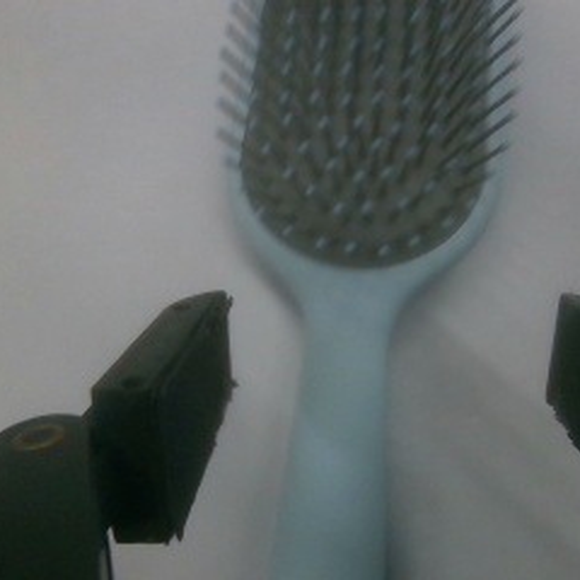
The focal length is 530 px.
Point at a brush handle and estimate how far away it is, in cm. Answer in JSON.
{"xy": [329, 540], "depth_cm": 11.7}
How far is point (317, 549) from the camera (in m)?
0.116
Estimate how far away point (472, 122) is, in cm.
13.3
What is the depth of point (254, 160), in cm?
13.5
